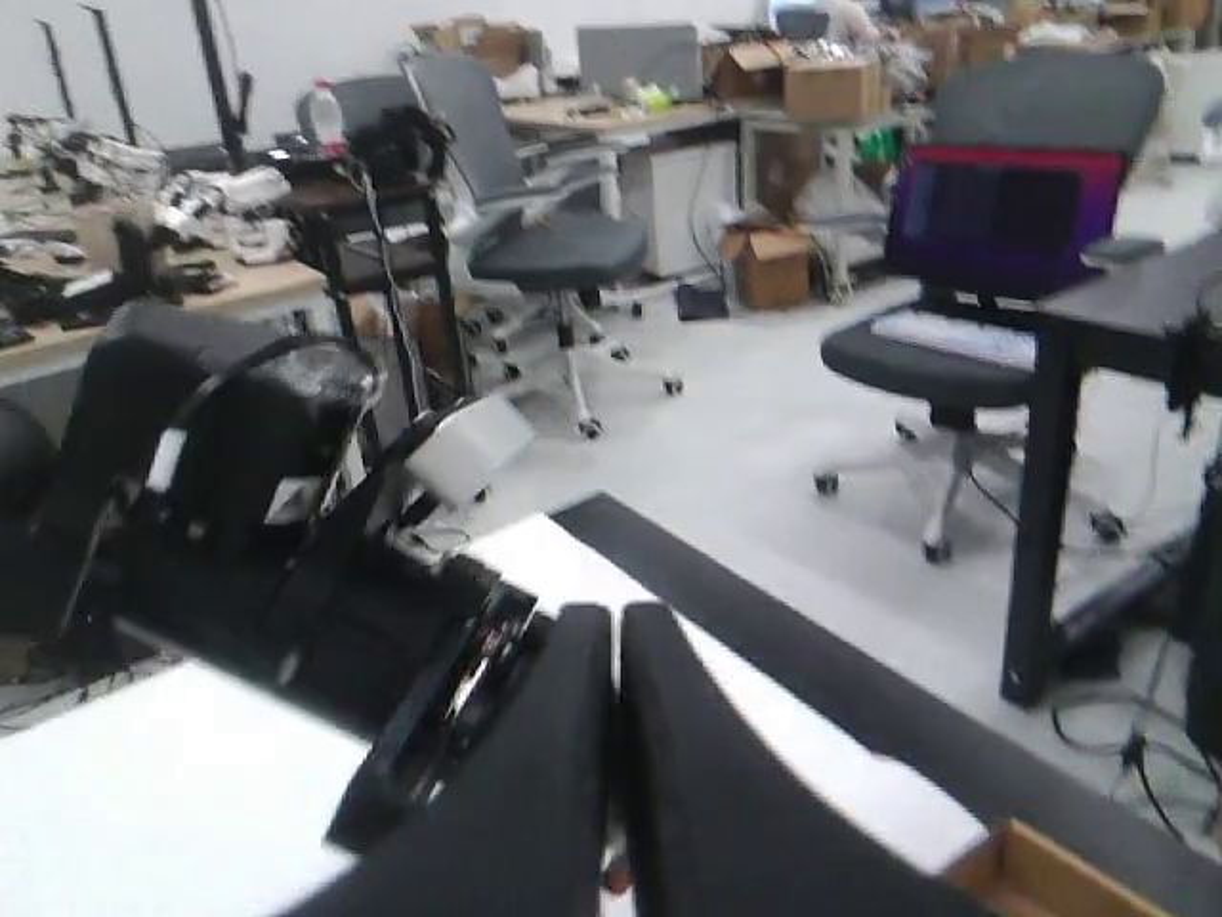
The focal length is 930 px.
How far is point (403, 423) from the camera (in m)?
2.52
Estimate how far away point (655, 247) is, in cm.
363.0
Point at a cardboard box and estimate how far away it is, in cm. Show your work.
Pixel: (770, 258)
Edges: (765, 230), (765, 308)
Span in pixels = 308 − 230 = 78 px
Real span ≈ 27.2 cm
Distance = focal length × real span ÷ span in pixels = 930 × 27.2 ÷ 78 = 324.3 cm
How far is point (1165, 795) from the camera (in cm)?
134.6
